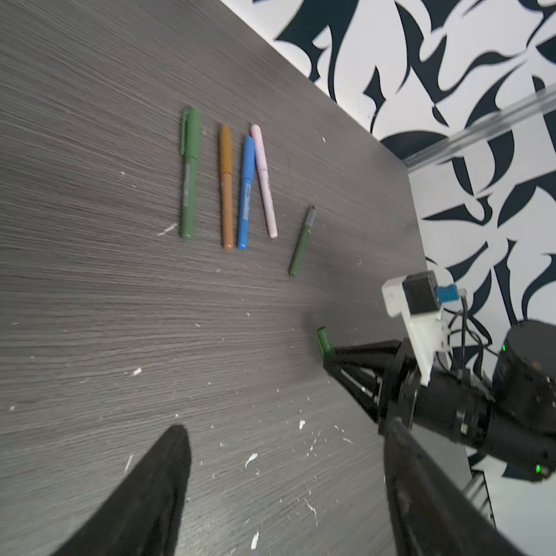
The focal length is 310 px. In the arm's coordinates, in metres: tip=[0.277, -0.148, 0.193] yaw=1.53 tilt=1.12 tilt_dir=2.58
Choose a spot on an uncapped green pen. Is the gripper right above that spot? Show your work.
Uncapped green pen: pixel (303, 241)
Where the gripper would land: (91, 430)
Offset right in the picture ≈ 0.213 m
Offset up in the picture ≈ 0.213 m
Picture right, in the arm's axes = (cos(yaw), sin(yaw)) = (cos(1.53), sin(1.53)) = (0.041, 0.999)
Picture up, in the arm's axes = (-sin(yaw), cos(yaw)) = (-0.999, 0.041)
Move = offset right × picture right + offset up × picture up = 0.213 × (0.041, 0.999) + 0.213 × (-0.999, 0.041) = (-0.204, 0.222) m
Target = tip + move = (0.277, -0.148) + (-0.204, 0.222) = (0.073, 0.074) m
Distance to move = √((-0.204)² + 0.222²) = 0.301 m
Lined up (within 0.02 m)? 0.301 ≥ 0.02, so no
